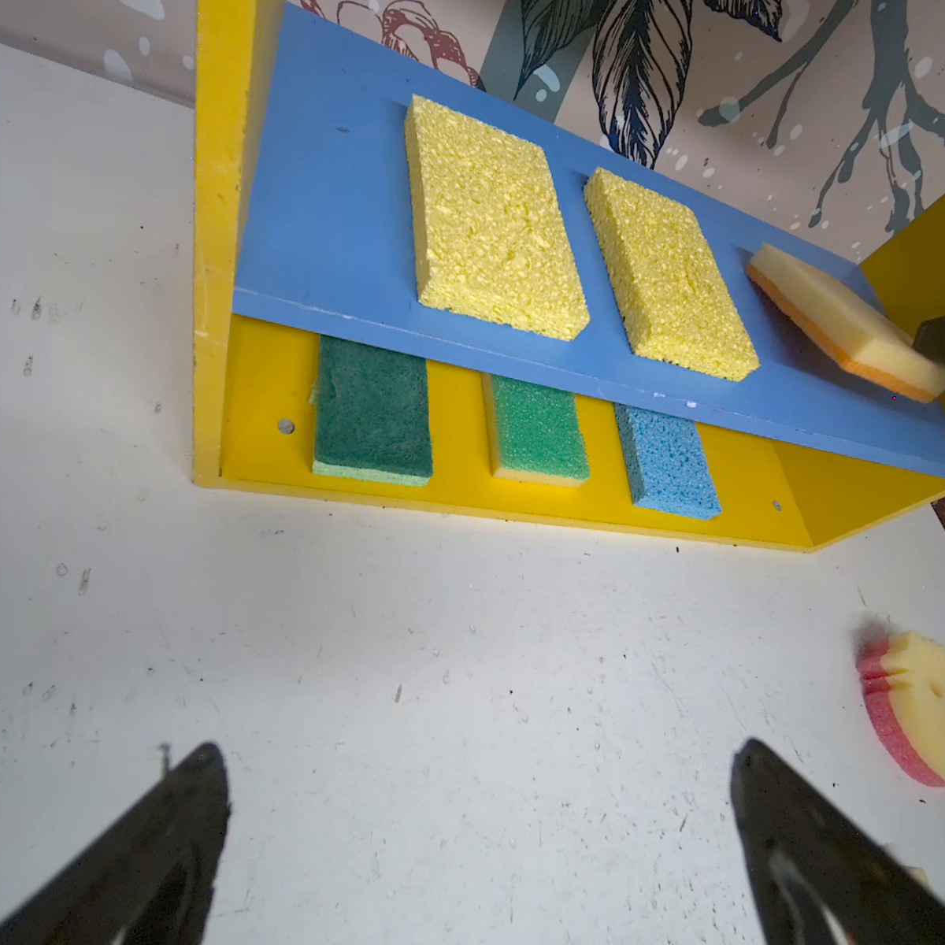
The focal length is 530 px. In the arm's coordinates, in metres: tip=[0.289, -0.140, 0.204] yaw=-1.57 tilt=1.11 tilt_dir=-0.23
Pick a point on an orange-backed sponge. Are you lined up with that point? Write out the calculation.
Orange-backed sponge: pixel (845, 327)
Where the gripper would land, going straight down: (295, 812)
Offset right in the image ≈ 0.226 m
Offset up in the image ≈ 0.211 m
Image right, in the arm's axes = (cos(yaw), sin(yaw)) = (cos(-1.57), sin(-1.57)) = (0.001, -1.000)
Image up, in the arm's axes = (-sin(yaw), cos(yaw)) = (1.000, 0.001)
Move = offset right * image right + offset up * image up = 0.226 * (0.001, -1.000) + 0.211 * (1.000, 0.001) = (0.211, -0.226) m
Target = tip + move = (0.289, -0.140) + (0.211, -0.226) = (0.500, -0.366) m
Length of the move = sqrt(0.211^2 + (-0.226)^2) = 0.309 m
Lined up (within 0.02 m)? 0.309 >= 0.02, so no
